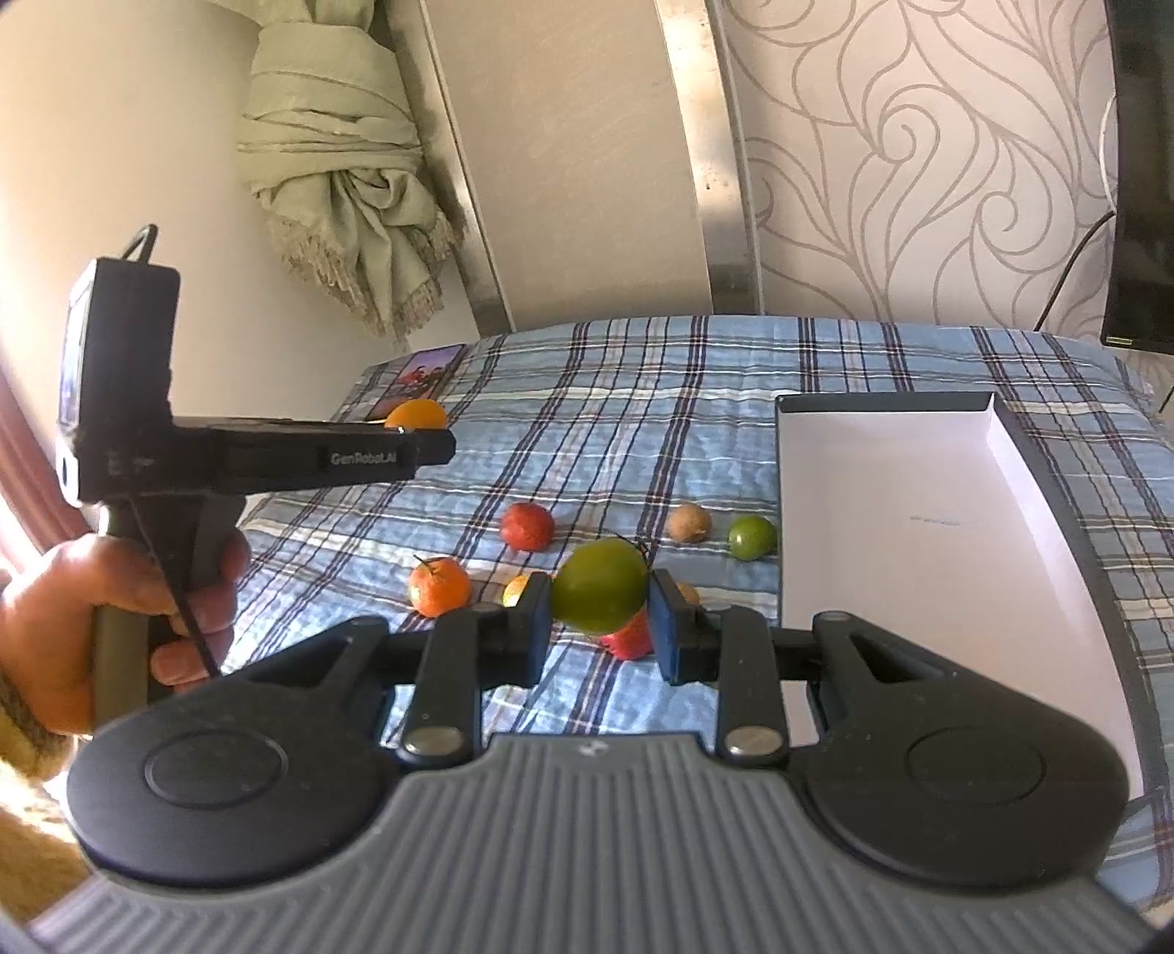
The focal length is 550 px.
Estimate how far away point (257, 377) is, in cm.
58.3
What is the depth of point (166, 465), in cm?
13.1
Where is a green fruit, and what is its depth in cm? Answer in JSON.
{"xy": [601, 588], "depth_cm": 13.0}
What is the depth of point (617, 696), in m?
0.246
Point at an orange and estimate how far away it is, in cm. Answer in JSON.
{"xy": [422, 412], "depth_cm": 27.9}
